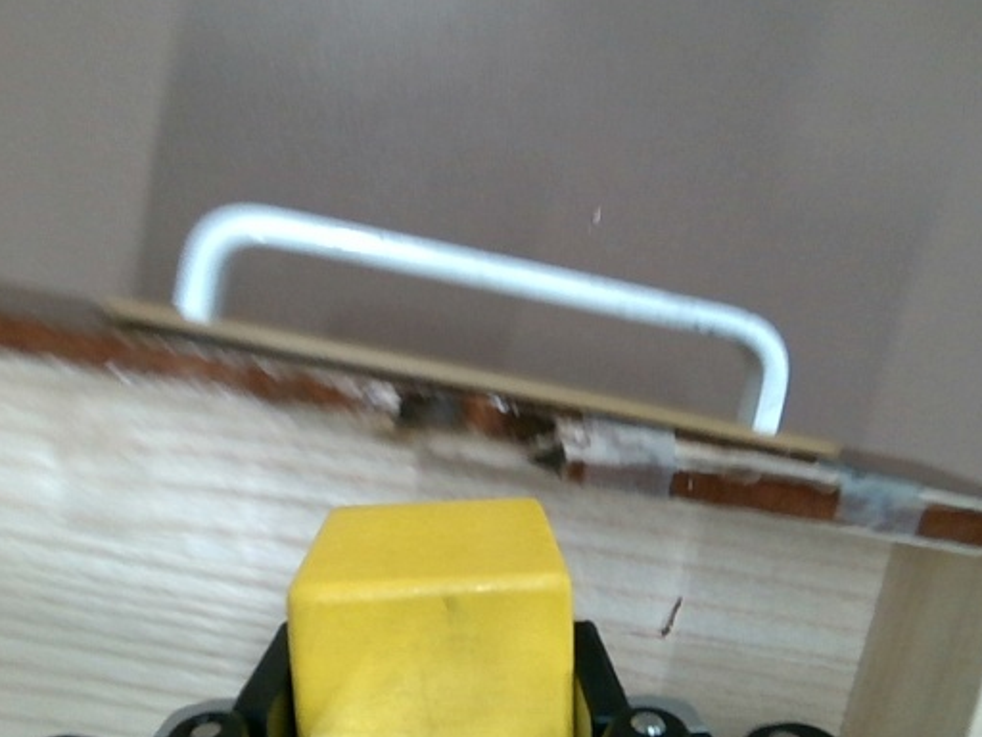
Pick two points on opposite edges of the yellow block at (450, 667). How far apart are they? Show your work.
Real size ~ 5.2 cm
Edge pixels: (292, 676), (574, 661)
Size in pixels = sqrt((574 - 292)**2 + (676 - 661)**2) = 282 px
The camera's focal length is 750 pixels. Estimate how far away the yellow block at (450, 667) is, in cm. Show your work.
Distance from the camera = focal length * real size / size in pixels = 750 * 5.2 / 282 = 13.8 cm
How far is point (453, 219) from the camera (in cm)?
33.8
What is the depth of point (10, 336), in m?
0.15
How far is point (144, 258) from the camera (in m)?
0.33
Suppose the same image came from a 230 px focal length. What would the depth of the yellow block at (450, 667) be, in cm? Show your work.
Distance from the camera = focal length * real size / size in pixels = 230 * 5.2 / 282 = 4.2 cm
